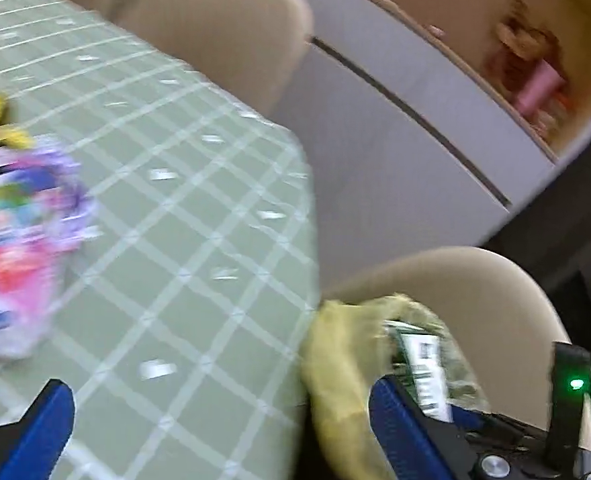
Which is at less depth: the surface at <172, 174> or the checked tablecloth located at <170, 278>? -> The checked tablecloth located at <170, 278> is in front.
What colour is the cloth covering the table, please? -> Pale green with white lines
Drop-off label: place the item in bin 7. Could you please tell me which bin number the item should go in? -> The item should go in bin 7.
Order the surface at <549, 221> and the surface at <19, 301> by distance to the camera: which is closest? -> The surface at <19, 301>, it seems.
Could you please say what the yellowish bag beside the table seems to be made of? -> Thin plastic
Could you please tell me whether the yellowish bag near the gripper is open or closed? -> The yellowish bag is open at the top.
